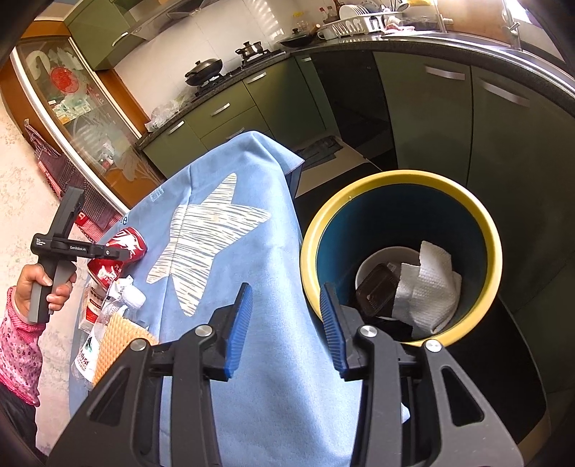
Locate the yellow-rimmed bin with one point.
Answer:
[495,251]

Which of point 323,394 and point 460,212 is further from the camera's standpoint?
point 460,212

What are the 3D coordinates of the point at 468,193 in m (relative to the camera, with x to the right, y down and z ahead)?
(0.221, -0.050, 0.195)

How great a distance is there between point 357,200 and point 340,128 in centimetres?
122.0

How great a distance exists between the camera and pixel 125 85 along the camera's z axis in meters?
1.226

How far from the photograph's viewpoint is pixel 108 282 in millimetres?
250

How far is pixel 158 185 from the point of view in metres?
1.396

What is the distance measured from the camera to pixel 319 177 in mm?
1417

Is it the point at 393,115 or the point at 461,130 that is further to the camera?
the point at 393,115

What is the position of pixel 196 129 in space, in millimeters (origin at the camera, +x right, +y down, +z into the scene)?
(-616, -737, 1323)

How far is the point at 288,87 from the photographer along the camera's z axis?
4.216 ft

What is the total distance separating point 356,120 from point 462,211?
1017 millimetres

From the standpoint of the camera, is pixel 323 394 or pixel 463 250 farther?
pixel 463 250

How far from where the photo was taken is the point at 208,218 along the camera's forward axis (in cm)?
30.4

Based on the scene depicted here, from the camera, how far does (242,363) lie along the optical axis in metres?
0.154

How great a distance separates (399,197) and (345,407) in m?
0.266

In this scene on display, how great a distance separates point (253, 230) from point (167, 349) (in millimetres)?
182

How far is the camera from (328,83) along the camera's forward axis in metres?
1.010
